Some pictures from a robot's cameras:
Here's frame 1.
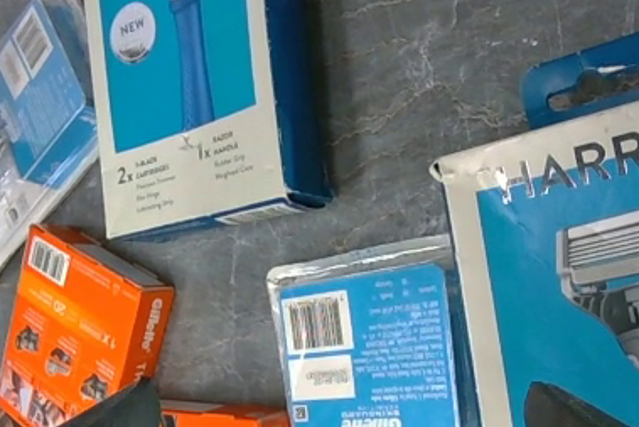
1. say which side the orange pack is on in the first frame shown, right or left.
Left
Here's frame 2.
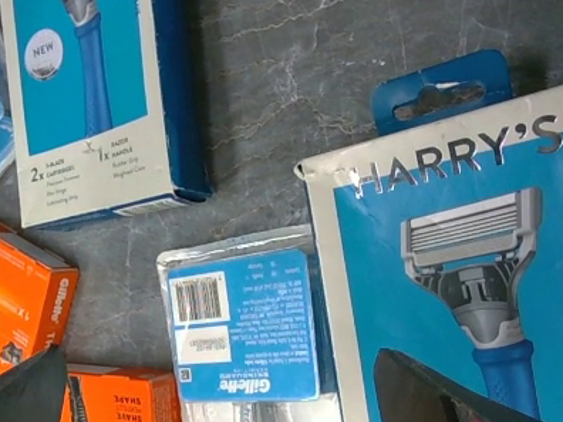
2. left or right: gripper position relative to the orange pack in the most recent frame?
Right
